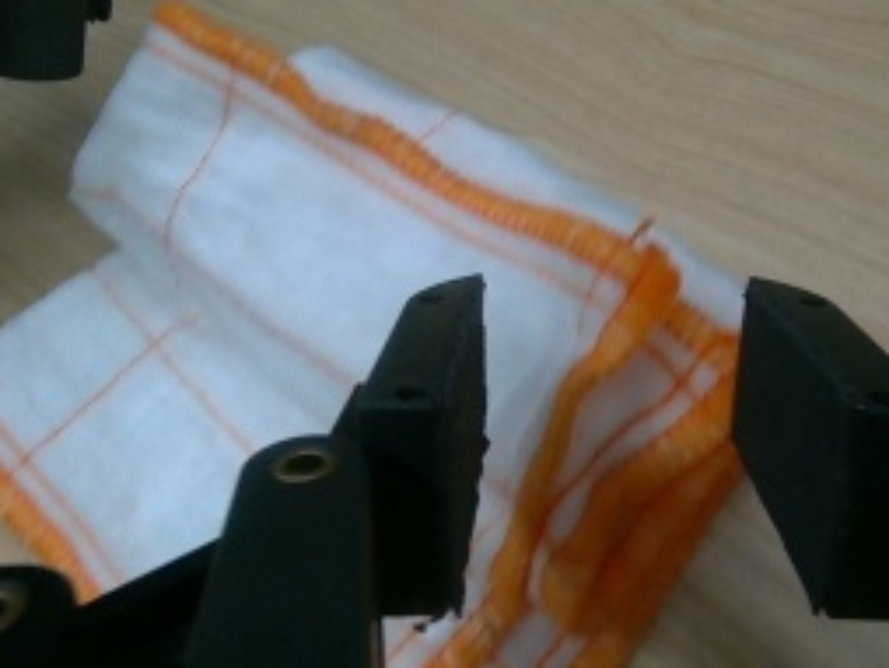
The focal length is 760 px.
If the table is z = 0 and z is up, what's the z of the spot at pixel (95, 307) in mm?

Roughly 17 mm.

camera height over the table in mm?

Roughly 142 mm.

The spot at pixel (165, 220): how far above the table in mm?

Roughly 25 mm.

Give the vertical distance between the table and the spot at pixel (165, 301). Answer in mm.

Roughly 16 mm.

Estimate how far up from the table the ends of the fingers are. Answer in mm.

Roughly 45 mm.

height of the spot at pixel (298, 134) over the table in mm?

Roughly 31 mm.

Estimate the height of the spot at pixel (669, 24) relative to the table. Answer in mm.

Roughly 0 mm.

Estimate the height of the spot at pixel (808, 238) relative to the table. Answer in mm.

Roughly 0 mm.

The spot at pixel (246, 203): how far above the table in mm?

Roughly 26 mm.

